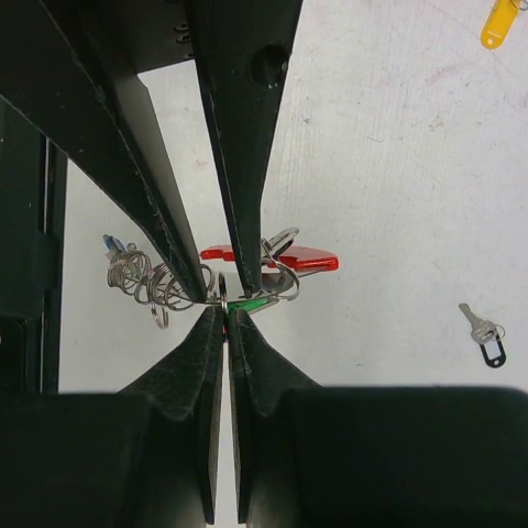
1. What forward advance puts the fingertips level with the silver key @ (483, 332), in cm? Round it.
That'd be 16 cm.
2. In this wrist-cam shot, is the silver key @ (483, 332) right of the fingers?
yes
